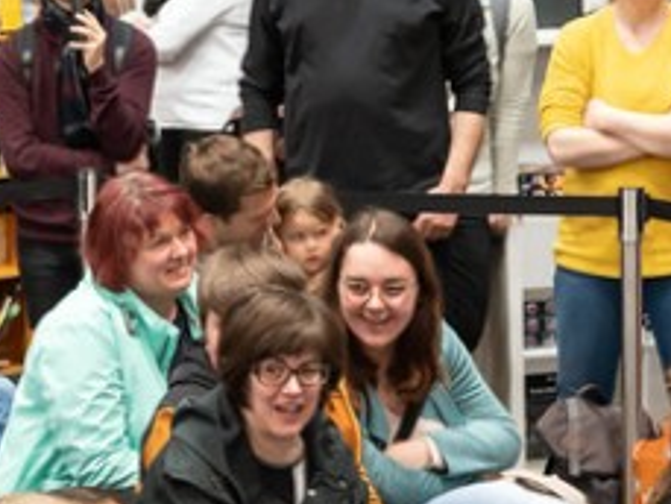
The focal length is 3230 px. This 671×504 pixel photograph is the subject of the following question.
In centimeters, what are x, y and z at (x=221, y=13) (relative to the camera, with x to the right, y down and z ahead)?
(-24, -51, 689)

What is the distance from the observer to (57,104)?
667 cm

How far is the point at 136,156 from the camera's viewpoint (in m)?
6.78

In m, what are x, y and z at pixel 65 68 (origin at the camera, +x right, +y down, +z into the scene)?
(-0.55, -0.38, 6.64)

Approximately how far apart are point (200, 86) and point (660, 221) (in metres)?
1.19

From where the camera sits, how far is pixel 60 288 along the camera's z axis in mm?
6468

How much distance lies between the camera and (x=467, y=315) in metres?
6.48

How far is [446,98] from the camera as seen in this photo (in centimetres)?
636

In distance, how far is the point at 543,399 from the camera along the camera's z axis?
7.68 meters

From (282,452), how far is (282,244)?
0.98 meters

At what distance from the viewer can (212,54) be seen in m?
6.95

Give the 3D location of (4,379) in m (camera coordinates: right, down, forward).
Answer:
(-0.60, 0.23, 5.89)

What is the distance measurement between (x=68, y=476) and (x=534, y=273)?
10.8 feet

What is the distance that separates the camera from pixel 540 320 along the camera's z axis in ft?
26.1

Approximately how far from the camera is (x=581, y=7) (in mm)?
8736
